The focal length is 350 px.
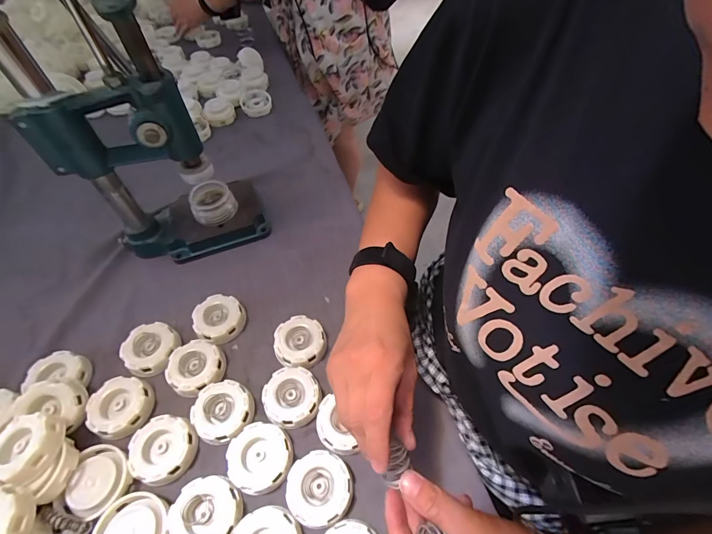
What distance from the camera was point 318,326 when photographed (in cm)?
43.3

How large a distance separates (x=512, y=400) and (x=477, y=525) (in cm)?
8.2

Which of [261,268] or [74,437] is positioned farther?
[261,268]

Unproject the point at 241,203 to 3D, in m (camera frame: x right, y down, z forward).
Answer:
(-0.178, -0.099, 0.550)

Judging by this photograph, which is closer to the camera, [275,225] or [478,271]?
[478,271]

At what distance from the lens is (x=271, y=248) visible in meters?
0.529

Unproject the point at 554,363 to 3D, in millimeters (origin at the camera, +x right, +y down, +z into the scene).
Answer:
(115, 56, 205)

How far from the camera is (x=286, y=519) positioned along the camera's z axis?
32.2cm

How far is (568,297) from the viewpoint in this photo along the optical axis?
20.1 cm

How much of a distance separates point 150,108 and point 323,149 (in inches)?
14.58

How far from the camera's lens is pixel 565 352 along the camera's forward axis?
0.203 m

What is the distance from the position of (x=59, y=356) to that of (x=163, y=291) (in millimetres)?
133

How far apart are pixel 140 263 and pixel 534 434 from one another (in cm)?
53.2

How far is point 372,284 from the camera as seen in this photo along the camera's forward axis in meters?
0.316

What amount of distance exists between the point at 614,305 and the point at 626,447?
73 millimetres

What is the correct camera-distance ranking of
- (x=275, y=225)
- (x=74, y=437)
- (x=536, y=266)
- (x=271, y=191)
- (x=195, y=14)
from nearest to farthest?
(x=536, y=266), (x=74, y=437), (x=275, y=225), (x=271, y=191), (x=195, y=14)

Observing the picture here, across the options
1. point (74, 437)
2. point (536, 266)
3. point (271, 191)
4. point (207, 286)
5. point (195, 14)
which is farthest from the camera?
point (195, 14)

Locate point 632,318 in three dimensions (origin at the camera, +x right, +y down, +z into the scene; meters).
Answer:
(0.143, 0.027, 0.182)

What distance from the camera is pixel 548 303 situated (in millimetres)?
209

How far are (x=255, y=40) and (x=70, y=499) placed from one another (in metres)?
1.031

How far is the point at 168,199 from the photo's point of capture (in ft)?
1.983

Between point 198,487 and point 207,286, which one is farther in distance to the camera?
point 207,286

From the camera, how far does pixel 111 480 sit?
0.345 meters
